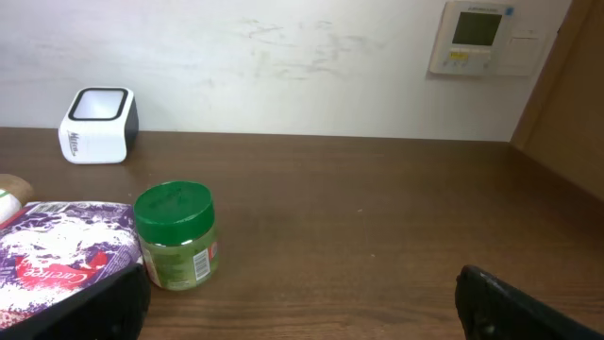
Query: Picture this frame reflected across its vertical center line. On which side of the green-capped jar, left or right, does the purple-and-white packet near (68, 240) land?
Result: right
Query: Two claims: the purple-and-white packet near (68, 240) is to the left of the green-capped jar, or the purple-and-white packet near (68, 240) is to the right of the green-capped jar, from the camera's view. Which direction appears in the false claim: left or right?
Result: right
